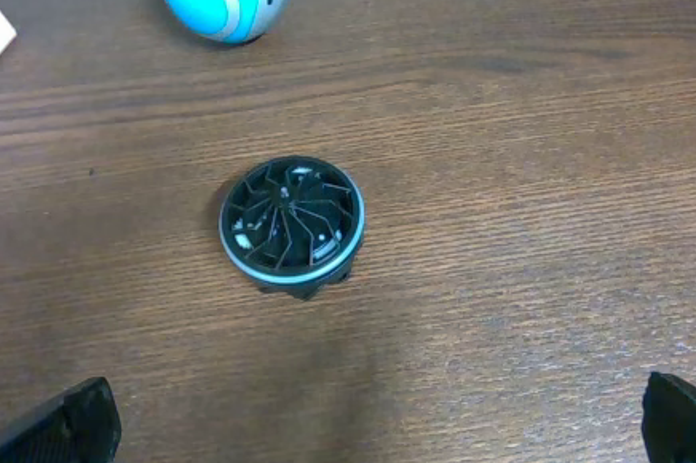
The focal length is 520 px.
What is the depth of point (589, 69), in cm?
25.1
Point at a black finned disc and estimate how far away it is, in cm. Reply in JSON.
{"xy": [291, 227], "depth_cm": 18.4}
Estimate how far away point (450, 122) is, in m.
0.236
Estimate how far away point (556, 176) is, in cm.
22.0
